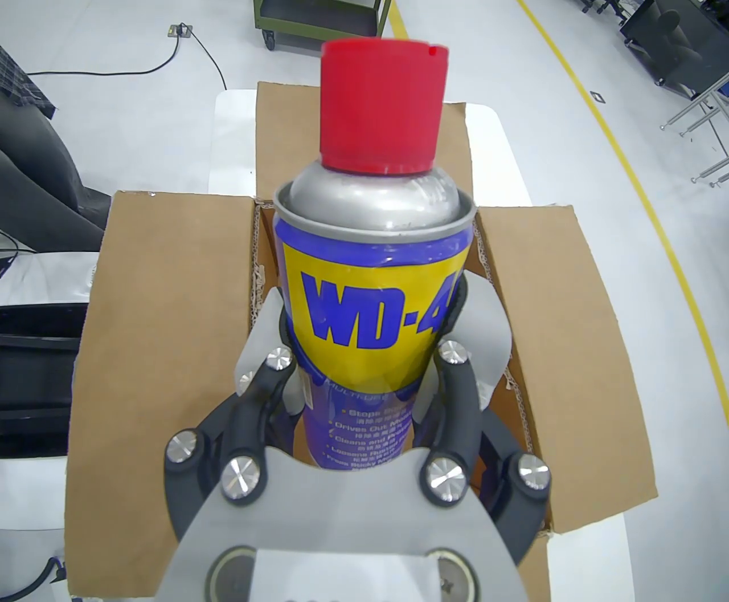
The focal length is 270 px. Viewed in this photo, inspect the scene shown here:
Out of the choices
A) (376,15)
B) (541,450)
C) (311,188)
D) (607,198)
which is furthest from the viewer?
(607,198)

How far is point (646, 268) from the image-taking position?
1451 mm

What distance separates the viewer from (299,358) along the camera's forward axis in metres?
0.103

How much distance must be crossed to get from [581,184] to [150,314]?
2093mm

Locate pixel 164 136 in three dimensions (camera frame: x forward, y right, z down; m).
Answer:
(1.078, -0.791, -0.658)

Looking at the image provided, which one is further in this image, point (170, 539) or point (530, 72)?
point (530, 72)

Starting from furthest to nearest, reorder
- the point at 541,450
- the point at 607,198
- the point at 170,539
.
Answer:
the point at 607,198, the point at 541,450, the point at 170,539

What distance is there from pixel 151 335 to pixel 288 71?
1638mm

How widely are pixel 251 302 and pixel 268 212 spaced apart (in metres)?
0.093

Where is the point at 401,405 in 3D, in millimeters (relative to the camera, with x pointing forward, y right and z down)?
(106, 18, 43)

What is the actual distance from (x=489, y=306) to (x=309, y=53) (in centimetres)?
187.5

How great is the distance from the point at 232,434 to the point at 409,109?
0.302 feet

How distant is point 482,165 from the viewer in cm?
52.0

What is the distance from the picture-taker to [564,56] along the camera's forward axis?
6.282 feet

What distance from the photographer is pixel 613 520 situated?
36.1 cm

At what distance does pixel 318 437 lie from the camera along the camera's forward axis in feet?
0.402

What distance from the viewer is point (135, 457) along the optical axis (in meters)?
0.176

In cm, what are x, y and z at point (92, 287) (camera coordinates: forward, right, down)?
(20.2, -20.4, -0.6)

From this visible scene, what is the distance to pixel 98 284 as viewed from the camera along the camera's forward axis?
0.203 m

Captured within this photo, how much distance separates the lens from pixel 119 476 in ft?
0.561

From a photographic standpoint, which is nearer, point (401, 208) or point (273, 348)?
point (401, 208)

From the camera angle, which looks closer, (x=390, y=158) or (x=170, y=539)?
(x=390, y=158)
